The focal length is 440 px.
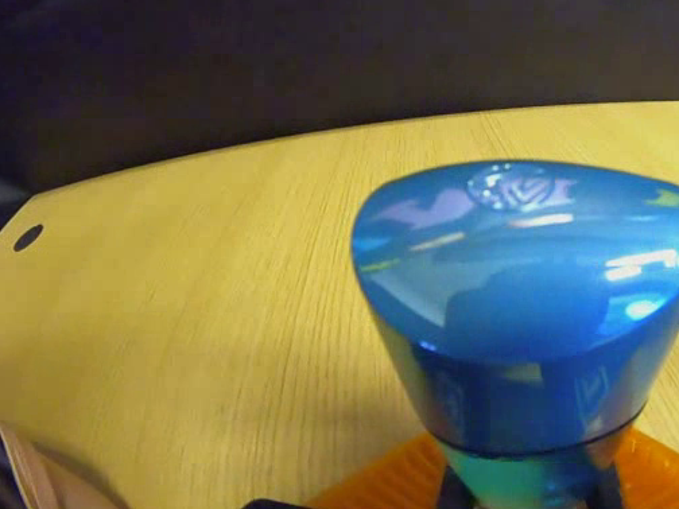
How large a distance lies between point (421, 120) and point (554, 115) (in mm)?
142

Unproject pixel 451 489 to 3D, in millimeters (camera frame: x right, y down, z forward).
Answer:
(22, 70, 96)

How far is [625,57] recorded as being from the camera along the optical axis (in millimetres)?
331

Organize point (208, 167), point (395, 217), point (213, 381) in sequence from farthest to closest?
point (208, 167) > point (213, 381) > point (395, 217)

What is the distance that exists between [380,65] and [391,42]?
2.9cm

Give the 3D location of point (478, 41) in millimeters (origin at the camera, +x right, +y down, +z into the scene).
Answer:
(115, -232, 350)

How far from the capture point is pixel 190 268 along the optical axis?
0.310m

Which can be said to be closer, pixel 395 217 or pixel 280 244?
pixel 395 217

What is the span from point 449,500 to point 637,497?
0.046 metres

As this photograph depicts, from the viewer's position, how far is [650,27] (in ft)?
0.971

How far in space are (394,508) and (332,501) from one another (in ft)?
0.053

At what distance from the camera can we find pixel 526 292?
48 millimetres

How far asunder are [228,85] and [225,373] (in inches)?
12.86

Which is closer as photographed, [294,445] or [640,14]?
[294,445]

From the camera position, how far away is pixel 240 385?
0.212m

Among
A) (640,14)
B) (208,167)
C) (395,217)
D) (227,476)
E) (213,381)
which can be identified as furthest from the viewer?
(208,167)

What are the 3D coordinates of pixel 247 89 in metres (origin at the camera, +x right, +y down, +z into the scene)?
(-0.111, -0.183, 0.418)

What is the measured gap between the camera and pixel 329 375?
20.3cm

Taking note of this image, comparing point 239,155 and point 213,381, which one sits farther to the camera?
point 239,155

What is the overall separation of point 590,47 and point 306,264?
1.183ft

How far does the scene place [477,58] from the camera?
36.6cm

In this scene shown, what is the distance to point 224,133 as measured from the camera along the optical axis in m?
0.469

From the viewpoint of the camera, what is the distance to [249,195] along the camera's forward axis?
0.377 m
